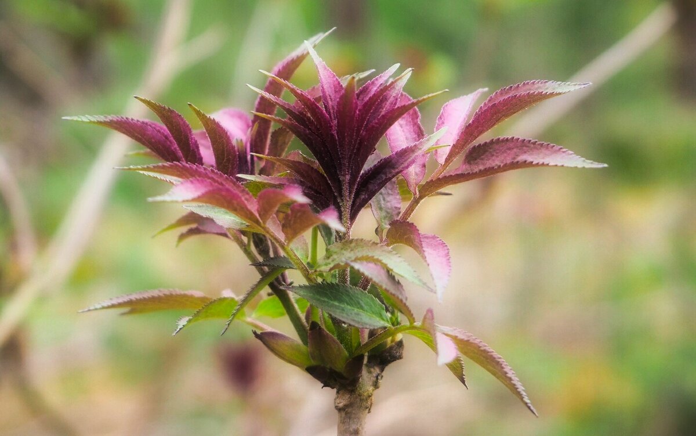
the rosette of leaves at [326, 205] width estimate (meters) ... 0.135
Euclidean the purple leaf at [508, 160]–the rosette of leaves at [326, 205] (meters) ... 0.048
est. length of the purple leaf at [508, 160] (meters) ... 0.046
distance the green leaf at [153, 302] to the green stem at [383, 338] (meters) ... 0.069
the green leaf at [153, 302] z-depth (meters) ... 0.238
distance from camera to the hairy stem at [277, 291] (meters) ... 0.225
